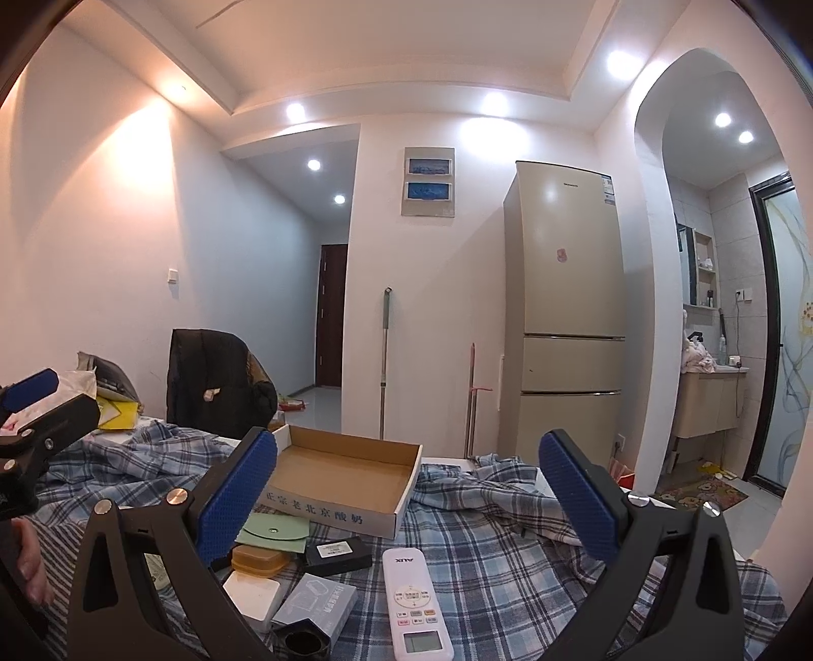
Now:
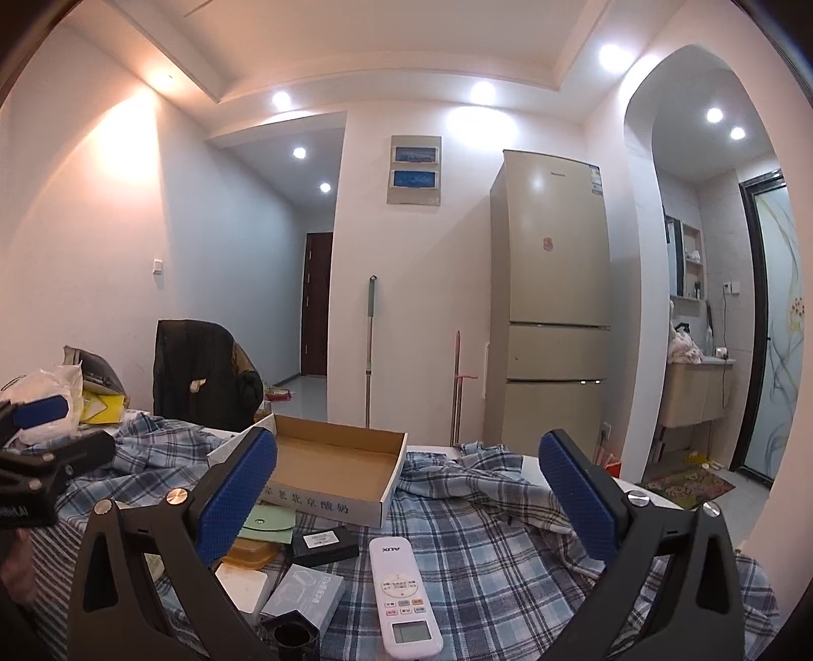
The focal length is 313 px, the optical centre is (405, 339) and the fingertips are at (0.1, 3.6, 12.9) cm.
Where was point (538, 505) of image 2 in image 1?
[552, 517]
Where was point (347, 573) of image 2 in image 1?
[360, 583]
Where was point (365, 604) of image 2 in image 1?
[377, 614]
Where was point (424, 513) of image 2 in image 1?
[438, 525]
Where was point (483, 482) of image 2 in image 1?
[498, 494]
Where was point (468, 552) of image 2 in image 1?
[481, 563]
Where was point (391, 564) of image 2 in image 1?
[404, 574]
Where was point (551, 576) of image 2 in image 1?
[563, 587]
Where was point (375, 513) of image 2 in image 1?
[389, 524]
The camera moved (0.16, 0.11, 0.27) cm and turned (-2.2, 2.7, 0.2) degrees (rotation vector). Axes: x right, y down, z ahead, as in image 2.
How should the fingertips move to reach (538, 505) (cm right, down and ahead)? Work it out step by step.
In image 1: (552, 517)
Lens distortion: too large to triangulate
Depth by eye ≈ 28.4 cm
Right of the camera ≈ 14.5 cm
Down from the camera ≈ 18.0 cm
From the fingertips = (right, down, depth) - fingertips = (14.5, 18.0, 28.4) - (0.1, 3.6, 12.9) = (14.4, 14.4, 15.5) cm
Between the fingers? no
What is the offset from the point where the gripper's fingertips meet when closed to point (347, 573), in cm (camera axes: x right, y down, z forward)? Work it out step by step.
In image 1: (360, 583)
Lens distortion: too large to triangulate
Depth by eye ≈ 22.2 cm
Right of the camera ≈ -5.2 cm
Down from the camera ≈ 21.2 cm
From the fingertips = (right, down, depth) - fingertips = (-5.2, 21.2, 22.2) - (0.1, 3.6, 12.9) = (-5.3, 17.6, 9.3) cm
Between the fingers? no
